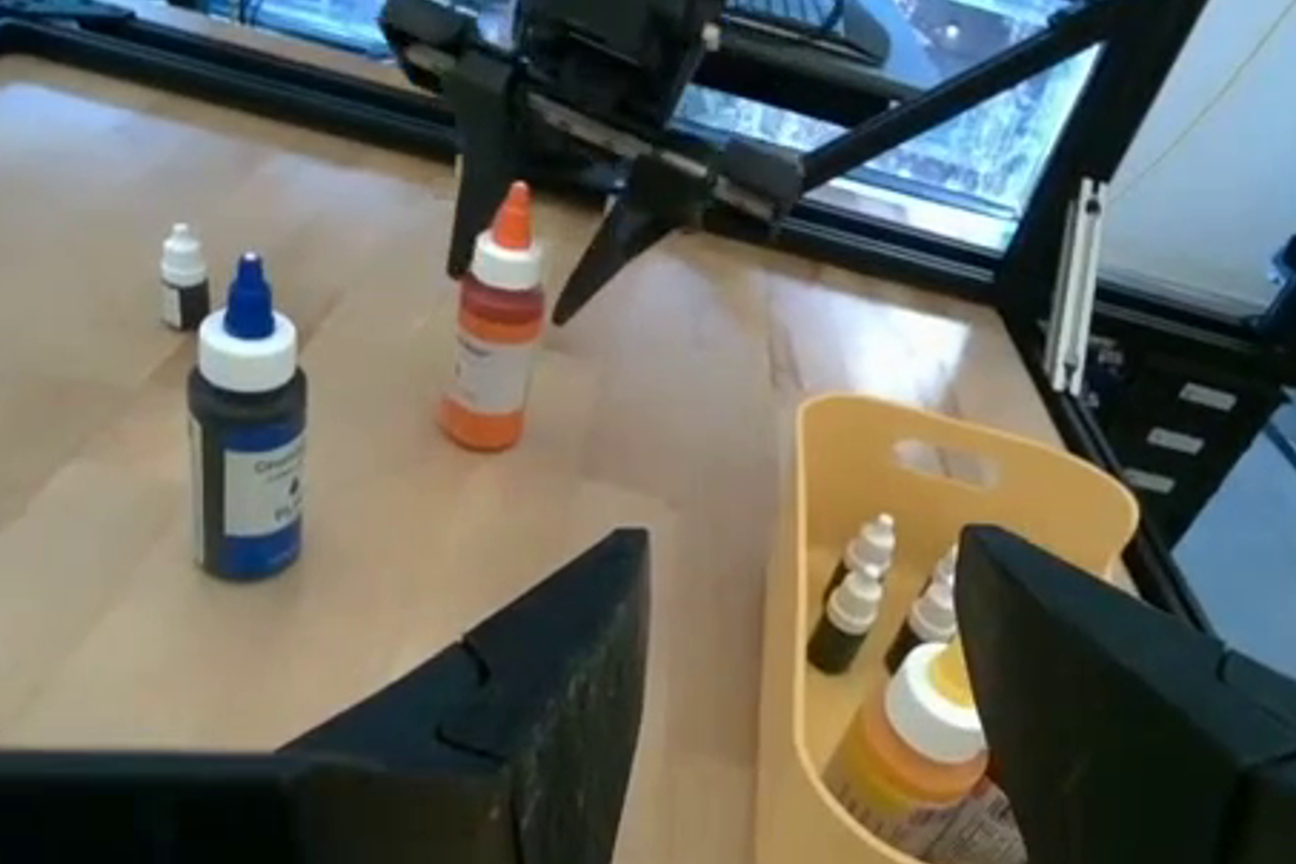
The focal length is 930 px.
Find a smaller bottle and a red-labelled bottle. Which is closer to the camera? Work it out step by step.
Smaller bottle: at (184, 267), depth ~ 41.6 cm
Red-labelled bottle: at (502, 284), depth ~ 37.2 cm
Compare the depths: 37.2 < 41.6
Closer: red-labelled bottle
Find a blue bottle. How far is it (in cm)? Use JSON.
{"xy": [247, 384], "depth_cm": 28.1}
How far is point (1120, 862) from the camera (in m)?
0.070
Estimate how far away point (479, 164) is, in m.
0.386
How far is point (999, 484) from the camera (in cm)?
39.2
